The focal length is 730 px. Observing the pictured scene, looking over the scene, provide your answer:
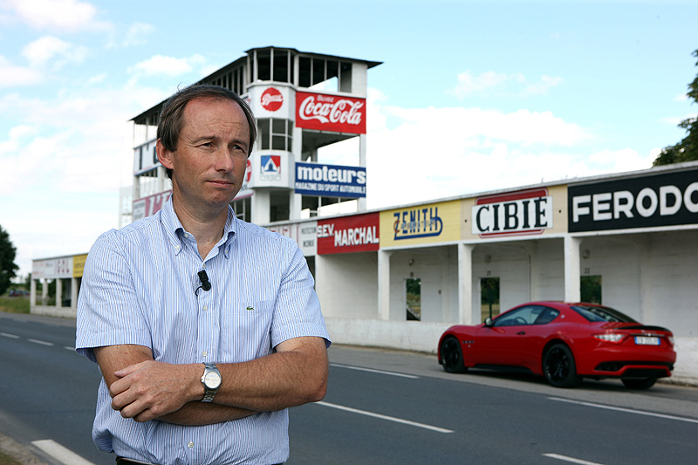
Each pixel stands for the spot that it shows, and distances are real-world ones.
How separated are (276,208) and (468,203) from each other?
23.3 meters

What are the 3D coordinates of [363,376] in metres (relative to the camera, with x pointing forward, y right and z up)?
(13.86, 0.27, -2.75)

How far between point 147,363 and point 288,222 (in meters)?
29.9

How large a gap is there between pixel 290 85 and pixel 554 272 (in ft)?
61.1

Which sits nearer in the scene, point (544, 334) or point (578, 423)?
point (578, 423)

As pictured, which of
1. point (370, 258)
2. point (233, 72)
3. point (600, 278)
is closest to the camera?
point (600, 278)

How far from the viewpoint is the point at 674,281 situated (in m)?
19.0

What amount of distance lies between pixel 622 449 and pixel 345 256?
23528mm

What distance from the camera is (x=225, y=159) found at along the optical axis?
212cm

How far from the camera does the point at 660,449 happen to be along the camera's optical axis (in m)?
7.48

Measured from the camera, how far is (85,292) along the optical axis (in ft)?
6.88

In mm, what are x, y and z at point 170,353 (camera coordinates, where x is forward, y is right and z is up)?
(2033, -499, -339)

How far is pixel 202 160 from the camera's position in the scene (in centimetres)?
213

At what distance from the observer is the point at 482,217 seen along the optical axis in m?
21.1

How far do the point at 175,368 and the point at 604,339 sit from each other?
450 inches

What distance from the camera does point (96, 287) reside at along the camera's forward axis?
80.4 inches

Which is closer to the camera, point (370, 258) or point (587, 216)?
point (587, 216)

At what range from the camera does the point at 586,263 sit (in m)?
21.6

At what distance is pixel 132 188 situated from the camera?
5288 cm

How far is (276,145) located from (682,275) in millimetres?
22681

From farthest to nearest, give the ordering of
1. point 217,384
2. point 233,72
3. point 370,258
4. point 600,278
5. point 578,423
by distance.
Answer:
1. point 233,72
2. point 370,258
3. point 600,278
4. point 578,423
5. point 217,384

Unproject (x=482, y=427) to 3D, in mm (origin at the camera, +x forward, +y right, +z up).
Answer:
(8570, 1570, -2305)

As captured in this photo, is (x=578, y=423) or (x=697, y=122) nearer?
(x=578, y=423)
